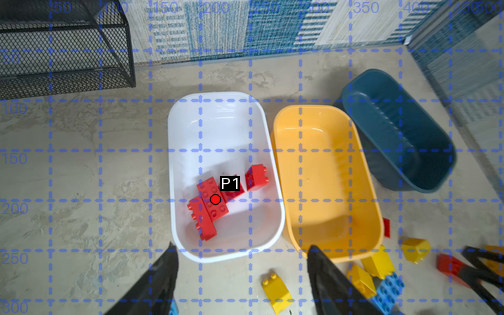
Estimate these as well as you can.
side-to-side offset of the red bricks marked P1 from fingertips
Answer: 0.042 m left
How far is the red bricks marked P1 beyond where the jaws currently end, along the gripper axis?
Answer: ~0.171 m
